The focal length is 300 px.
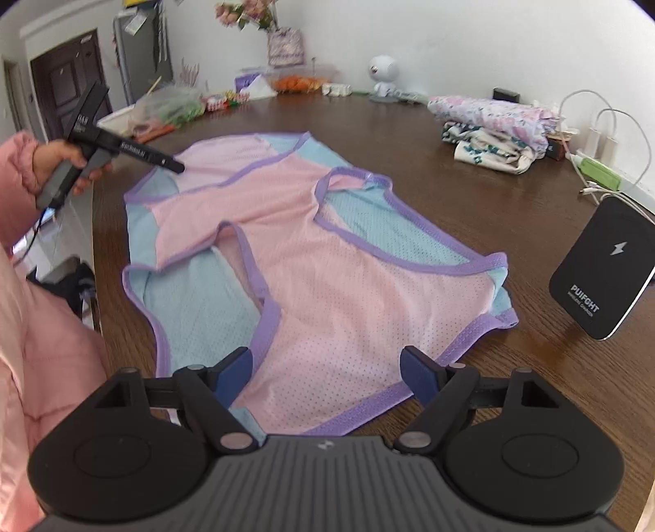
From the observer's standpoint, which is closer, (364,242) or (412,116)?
(364,242)

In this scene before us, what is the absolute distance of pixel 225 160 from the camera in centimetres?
41.9

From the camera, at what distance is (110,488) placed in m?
0.032

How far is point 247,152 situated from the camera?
43.8 centimetres

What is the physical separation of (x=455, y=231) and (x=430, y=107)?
0.286 m

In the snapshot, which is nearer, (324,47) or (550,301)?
(550,301)

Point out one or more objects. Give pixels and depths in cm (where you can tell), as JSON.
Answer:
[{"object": "garment", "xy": [328, 261], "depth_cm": 23.4}, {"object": "black charger", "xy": [601, 267]}]

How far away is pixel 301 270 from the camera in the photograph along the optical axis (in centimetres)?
22.8

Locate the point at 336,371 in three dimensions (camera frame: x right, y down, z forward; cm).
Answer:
(0.5, 5.3, 16.6)

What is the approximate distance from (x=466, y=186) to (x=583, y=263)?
20.5 cm

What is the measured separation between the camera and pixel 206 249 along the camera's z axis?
9.95 inches

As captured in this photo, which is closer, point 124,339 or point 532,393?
point 532,393

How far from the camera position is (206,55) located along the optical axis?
65.34 inches

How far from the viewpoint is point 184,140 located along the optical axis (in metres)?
0.560

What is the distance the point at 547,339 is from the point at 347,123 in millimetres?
517

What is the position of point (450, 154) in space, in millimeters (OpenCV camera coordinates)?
(185, -185, 407)

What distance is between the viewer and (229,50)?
4.633 feet

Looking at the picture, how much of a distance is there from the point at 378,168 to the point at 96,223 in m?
0.394
